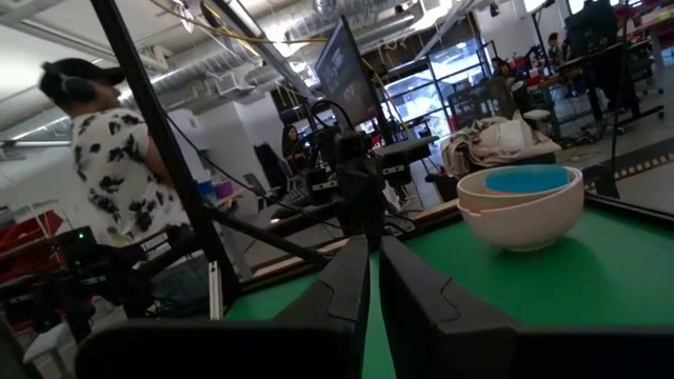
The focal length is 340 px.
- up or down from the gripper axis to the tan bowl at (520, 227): down
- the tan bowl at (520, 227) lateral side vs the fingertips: right
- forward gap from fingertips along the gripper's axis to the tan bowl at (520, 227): 33.6 centimetres
